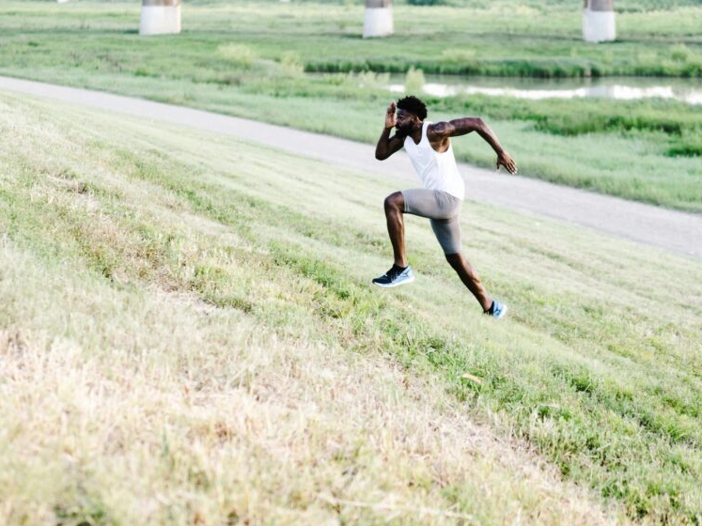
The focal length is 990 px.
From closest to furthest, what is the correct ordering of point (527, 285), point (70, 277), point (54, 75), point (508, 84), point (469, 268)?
1. point (70, 277)
2. point (469, 268)
3. point (527, 285)
4. point (54, 75)
5. point (508, 84)

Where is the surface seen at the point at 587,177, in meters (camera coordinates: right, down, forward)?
(5.41, -1.94, 22.38)

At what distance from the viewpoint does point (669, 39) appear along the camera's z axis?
7105cm

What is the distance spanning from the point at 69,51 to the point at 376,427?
5005cm

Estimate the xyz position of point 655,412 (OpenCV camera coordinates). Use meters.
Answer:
(2.28, 1.12, 7.31)

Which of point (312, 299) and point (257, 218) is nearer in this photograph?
point (312, 299)

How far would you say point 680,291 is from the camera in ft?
41.0

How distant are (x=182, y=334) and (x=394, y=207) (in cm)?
242

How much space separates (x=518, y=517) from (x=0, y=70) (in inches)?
1616

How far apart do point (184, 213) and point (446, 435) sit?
18.5ft

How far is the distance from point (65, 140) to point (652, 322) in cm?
805

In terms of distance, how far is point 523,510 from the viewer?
4.96m

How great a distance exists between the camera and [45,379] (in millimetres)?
4903

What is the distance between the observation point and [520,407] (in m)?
6.56

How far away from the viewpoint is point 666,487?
5.97 metres

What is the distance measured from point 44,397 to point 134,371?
78 cm

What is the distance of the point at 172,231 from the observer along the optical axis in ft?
29.8

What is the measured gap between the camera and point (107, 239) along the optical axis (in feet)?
26.9

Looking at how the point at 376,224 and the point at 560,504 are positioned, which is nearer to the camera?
the point at 560,504

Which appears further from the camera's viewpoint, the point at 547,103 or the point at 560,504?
the point at 547,103

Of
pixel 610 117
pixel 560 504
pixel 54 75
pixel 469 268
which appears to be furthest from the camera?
pixel 54 75

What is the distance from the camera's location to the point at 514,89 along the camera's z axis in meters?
48.0

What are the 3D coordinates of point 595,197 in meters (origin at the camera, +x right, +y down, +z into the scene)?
(5.19, -1.39, 20.81)
